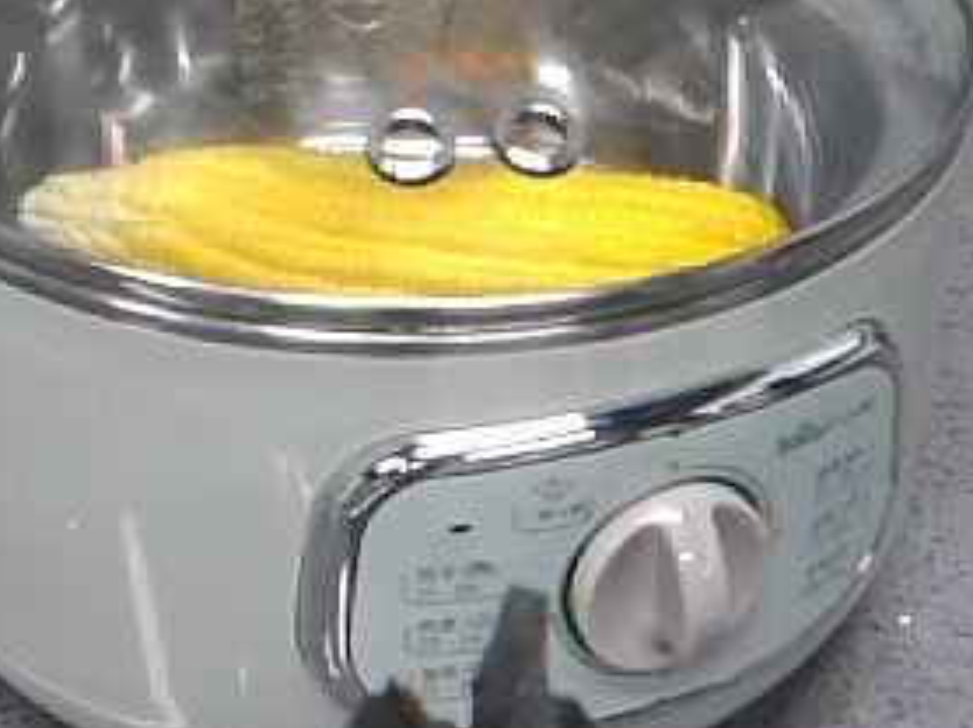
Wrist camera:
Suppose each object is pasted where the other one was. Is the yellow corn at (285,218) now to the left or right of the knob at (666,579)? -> right
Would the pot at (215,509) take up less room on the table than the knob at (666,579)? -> no
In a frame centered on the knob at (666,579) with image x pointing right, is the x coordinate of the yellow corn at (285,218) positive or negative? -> negative
